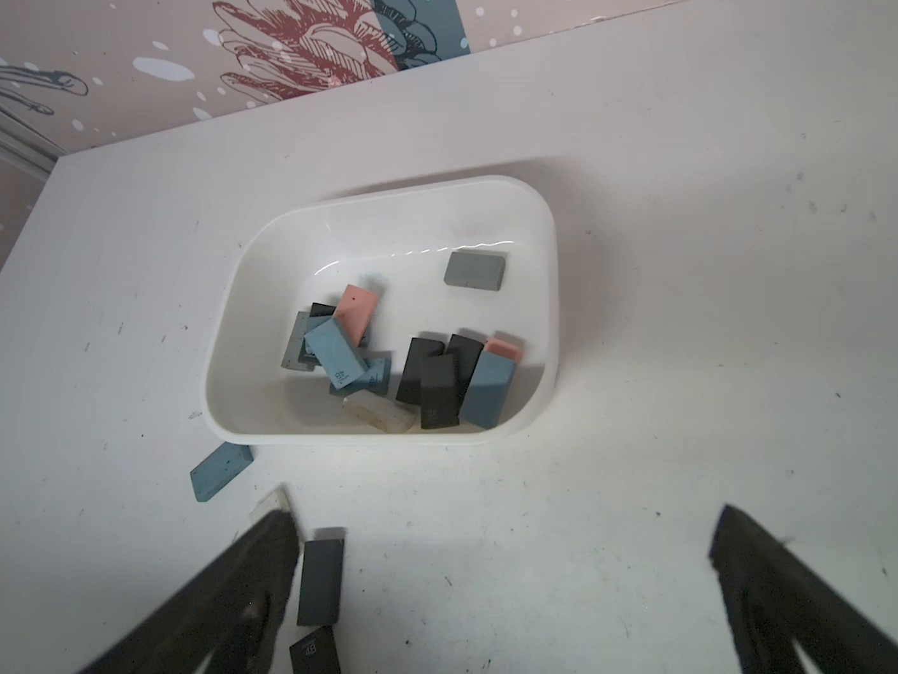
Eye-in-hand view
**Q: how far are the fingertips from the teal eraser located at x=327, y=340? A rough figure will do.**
10 inches

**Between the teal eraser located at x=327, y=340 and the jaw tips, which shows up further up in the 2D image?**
the teal eraser located at x=327, y=340

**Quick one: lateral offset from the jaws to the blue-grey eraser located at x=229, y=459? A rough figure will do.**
left 8 inches

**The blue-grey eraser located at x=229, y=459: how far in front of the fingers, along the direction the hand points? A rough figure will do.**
7 inches

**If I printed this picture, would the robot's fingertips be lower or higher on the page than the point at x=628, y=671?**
higher

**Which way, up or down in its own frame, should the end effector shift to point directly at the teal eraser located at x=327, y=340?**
down

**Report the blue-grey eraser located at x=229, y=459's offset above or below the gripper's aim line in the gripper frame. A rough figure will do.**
down 7 inches

